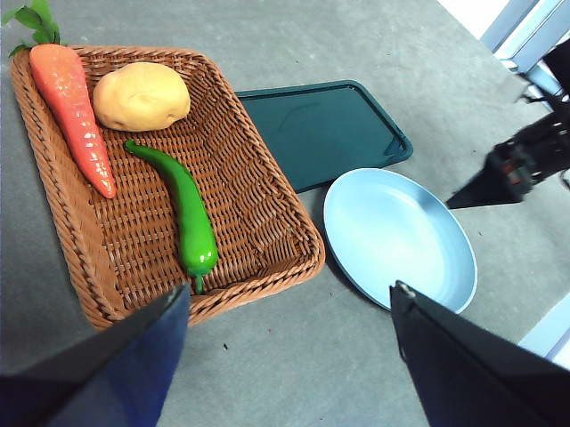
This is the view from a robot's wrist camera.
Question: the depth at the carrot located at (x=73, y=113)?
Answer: 34.4 centimetres.

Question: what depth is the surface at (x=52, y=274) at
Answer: 31.9 centimetres.

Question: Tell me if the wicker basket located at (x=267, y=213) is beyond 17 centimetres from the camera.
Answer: Yes.

